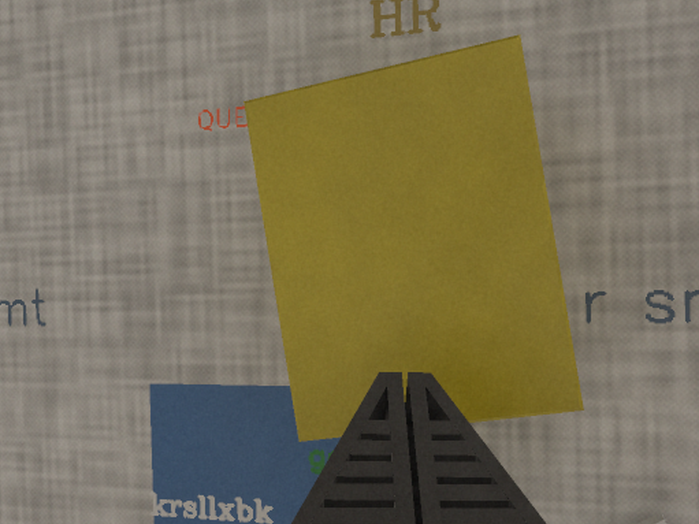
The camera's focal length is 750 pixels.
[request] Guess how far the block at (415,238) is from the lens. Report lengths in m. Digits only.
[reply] 0.155
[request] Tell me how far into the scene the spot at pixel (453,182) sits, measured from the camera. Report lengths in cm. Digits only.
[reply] 15.3
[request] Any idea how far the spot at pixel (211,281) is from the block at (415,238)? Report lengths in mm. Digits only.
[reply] 92
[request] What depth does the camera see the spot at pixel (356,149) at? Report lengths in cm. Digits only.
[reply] 15.8
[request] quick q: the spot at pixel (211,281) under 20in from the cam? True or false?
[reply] true
